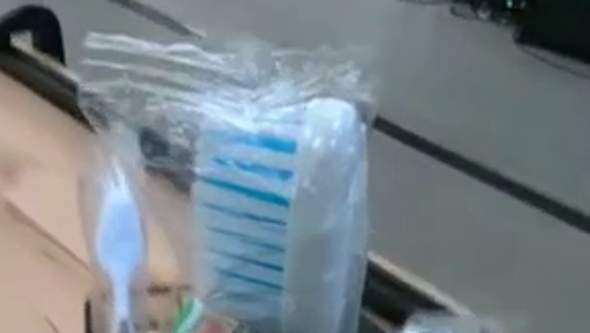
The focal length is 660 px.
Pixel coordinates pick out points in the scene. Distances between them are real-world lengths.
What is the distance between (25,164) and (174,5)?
7.785 ft

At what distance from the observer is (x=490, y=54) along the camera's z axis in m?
2.675

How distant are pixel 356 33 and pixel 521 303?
1411 millimetres

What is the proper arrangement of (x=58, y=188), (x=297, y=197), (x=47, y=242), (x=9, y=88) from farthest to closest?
(x=9, y=88) > (x=58, y=188) > (x=47, y=242) > (x=297, y=197)

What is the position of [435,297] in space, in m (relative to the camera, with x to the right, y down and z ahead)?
(0.084, 0.079, 0.403)

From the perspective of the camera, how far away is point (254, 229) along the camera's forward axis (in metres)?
0.077

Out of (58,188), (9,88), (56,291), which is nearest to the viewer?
(56,291)

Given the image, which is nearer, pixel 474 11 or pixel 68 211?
pixel 68 211

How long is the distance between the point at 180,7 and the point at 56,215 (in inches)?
94.74

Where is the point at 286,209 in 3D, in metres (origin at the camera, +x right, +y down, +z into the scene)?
(-0.001, 0.005, 0.075)

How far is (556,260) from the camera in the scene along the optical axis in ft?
5.768

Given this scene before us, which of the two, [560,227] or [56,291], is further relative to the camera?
[560,227]

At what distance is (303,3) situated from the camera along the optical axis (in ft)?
9.457

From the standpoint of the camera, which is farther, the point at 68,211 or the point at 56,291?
the point at 68,211

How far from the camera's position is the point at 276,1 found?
9.375ft

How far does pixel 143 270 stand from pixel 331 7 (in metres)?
2.775

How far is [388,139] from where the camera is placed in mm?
2126

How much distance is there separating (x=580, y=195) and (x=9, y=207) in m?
1.867

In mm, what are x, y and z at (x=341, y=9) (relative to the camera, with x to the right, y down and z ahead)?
(189, -656, 2866)

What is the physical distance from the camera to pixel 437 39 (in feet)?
8.946

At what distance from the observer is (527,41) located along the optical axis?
9.174ft

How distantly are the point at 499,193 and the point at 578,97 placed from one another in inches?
29.18

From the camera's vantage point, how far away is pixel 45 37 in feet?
2.023
